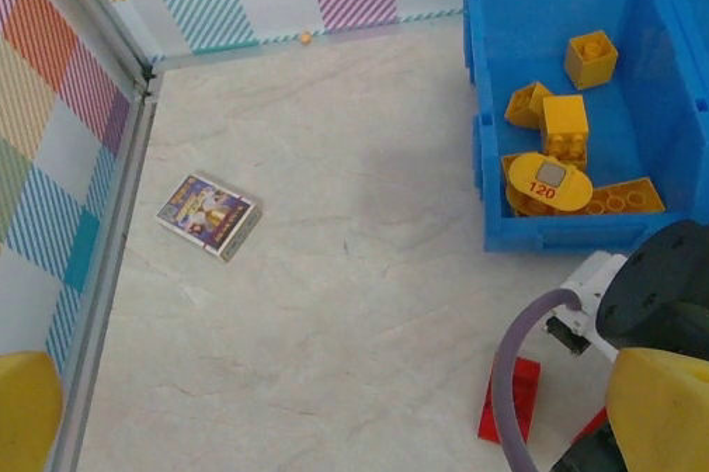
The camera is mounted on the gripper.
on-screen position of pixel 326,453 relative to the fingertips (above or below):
below
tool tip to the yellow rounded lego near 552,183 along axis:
30.6 cm
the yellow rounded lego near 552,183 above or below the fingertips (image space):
above
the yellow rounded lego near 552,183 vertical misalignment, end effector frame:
12.0 cm down
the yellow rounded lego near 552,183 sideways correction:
17.2 cm to the right
